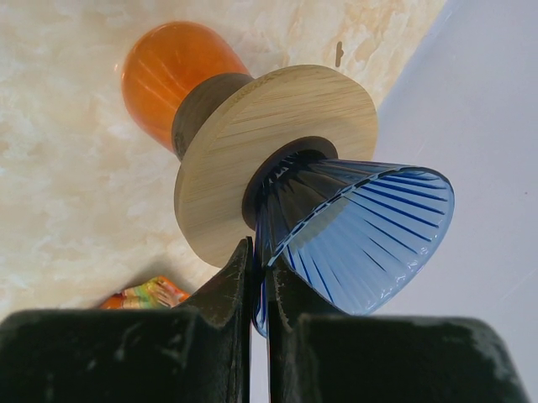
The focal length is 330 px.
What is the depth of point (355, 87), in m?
0.15
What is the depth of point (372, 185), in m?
0.16
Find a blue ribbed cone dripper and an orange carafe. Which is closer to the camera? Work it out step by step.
Blue ribbed cone dripper: at (356, 227), depth ~ 17.0 cm
Orange carafe: at (178, 54), depth ~ 20.2 cm
Compare the depths: 17.0 < 20.2
Closer to the camera: blue ribbed cone dripper
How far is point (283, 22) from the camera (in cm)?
27.0
